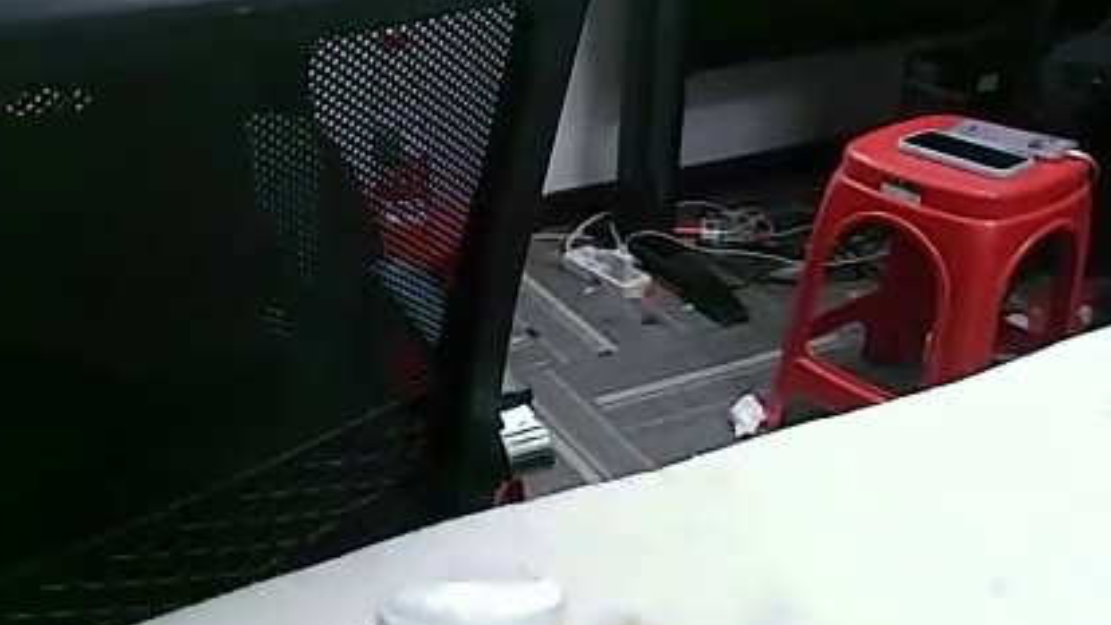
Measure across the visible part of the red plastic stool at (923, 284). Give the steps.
Real size ≈ 37.2 cm
Opposite edges: (806, 257), (1084, 321)
Apparent size = √((1084 − 806)² + (321 − 257)²) = 285 px
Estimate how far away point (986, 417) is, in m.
0.450
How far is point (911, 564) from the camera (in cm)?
38.2
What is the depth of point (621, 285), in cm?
207.8
